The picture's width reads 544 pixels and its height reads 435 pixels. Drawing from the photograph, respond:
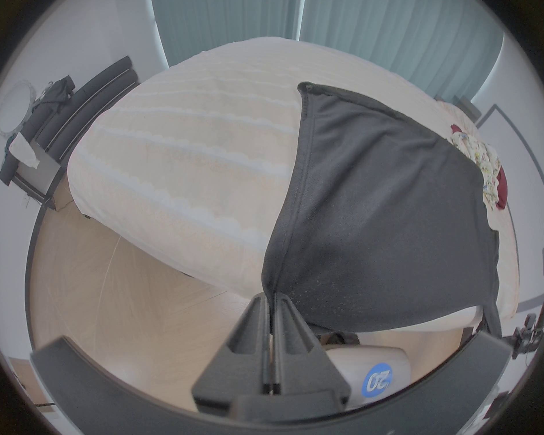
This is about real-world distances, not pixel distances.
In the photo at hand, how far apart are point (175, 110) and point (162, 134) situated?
3.00 inches

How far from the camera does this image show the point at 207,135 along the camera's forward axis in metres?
0.18

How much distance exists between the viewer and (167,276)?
49.8 cm

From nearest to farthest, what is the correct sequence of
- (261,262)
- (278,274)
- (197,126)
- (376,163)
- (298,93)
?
(278,274) → (261,262) → (376,163) → (197,126) → (298,93)

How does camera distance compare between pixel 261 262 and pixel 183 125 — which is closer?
pixel 261 262

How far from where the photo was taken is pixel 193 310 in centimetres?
46.2

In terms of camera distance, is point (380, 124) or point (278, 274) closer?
point (278, 274)

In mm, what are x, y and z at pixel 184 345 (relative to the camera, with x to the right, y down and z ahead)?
(-326, 481, 404)

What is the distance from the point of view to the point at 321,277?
0.373 feet

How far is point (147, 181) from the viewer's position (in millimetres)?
148

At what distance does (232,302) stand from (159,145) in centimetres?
51.7

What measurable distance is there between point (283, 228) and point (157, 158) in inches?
7.40

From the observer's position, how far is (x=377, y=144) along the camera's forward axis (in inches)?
6.72

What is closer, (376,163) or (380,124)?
(376,163)

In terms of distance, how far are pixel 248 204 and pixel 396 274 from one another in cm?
16.1

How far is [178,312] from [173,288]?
9.6 centimetres

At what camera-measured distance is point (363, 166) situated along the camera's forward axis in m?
0.15

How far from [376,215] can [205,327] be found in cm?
61.5

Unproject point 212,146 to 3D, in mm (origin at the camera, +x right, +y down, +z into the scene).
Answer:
(-74, -90, 171)

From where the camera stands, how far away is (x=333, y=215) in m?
0.13

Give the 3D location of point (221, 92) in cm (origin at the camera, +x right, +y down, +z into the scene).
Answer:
(-9.9, -24.8, 23.6)

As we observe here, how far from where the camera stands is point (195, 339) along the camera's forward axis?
0.42 m

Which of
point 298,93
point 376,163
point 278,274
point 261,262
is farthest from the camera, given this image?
point 298,93
